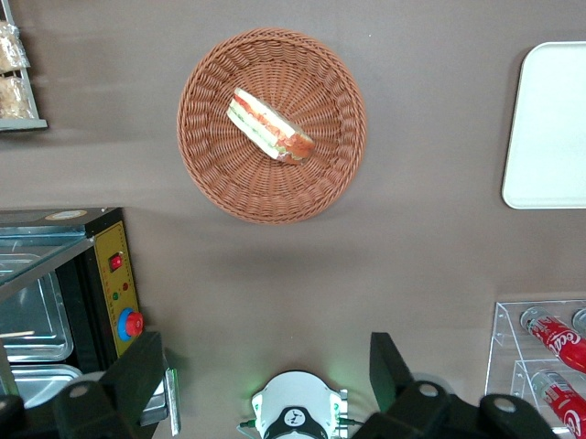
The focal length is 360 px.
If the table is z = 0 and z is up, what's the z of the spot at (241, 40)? ~5.7 cm
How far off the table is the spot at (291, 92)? ~1.6 cm
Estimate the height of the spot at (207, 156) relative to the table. ~2.3 cm
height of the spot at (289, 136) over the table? ~12.7 cm
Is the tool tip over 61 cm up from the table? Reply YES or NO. NO
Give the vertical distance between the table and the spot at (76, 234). ~12.4 cm
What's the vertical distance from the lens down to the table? ~61.8 cm
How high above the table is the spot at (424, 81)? ~0.0 cm
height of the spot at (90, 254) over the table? ~12.1 cm
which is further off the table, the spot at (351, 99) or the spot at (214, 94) The spot at (351, 99)
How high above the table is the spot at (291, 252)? ~0.0 cm
